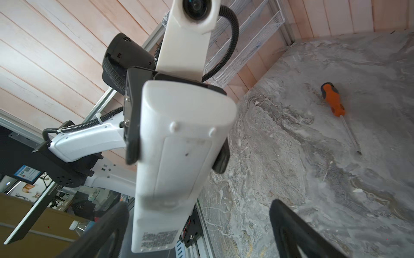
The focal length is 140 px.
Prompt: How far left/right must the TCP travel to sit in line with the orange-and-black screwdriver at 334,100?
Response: 34.5 centimeters right

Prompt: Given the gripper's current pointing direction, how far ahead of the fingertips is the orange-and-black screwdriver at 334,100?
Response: 28.4 centimeters

